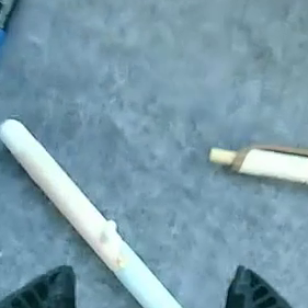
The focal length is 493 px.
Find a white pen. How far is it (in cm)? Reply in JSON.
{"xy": [110, 246], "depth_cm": 20.3}
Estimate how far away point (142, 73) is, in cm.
22.4
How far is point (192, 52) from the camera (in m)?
0.227
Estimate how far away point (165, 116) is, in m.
0.220
